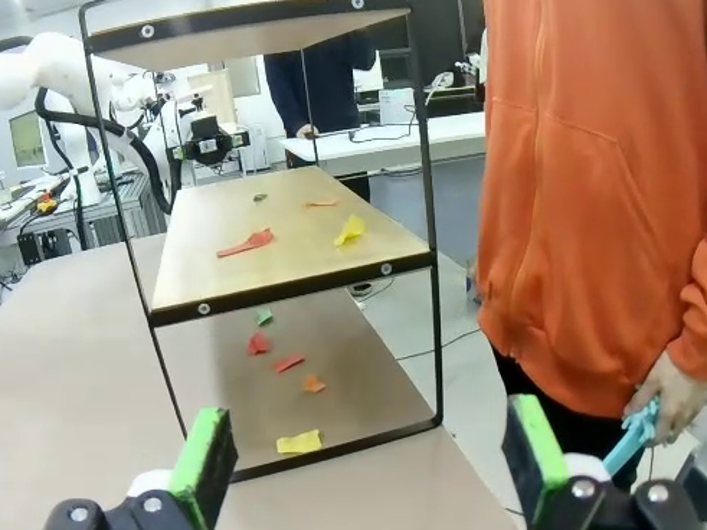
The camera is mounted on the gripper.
Is the spot at (411, 149) more remote from the camera than the spot at (52, 186)?
[A] No [B] Yes
[A]
Is the spot at (562, 74) more remote from the camera than the spot at (87, 241)?
[A] No [B] Yes
[A]
Is the spot at (353, 26) more remote from the camera than the spot at (401, 303)?
[A] Yes [B] No
[B]
What's the distance from my viewpoint to the spot at (81, 496)?
[A] 0.66 m [B] 0.37 m
[B]
For the log: distance between the spot at (87, 241) and the spot at (411, 149)?
[A] 1.60 m [B] 1.01 m [C] 0.64 m [D] 0.40 m
[A]
Please estimate how far the spot at (353, 26) lies from the spot at (401, 303).
[A] 2.17 m [B] 4.61 m
[A]
The spot at (562, 74) to the spot at (52, 186), how far?
[A] 5.31 m [B] 2.83 m [C] 1.51 m
[B]
